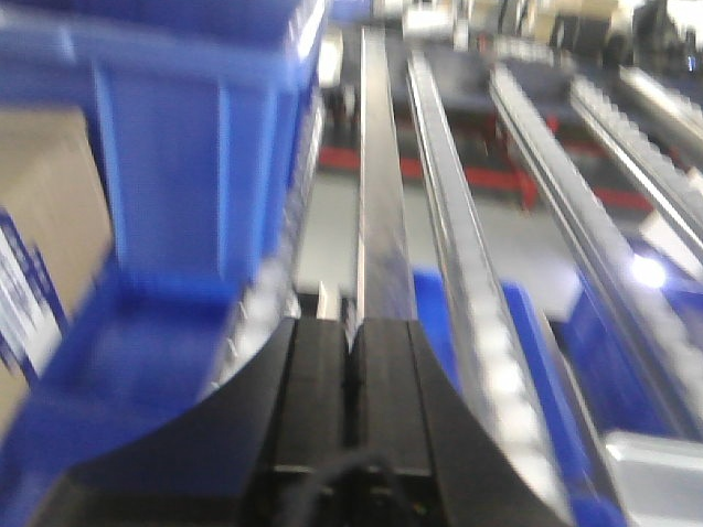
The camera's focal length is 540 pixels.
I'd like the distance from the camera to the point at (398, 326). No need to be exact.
115 mm.

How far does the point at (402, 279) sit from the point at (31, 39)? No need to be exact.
274 mm.

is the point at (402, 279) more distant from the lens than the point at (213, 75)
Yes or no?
Yes.

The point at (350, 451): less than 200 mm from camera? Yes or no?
Yes.

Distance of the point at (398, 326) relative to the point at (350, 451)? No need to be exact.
37 mm.

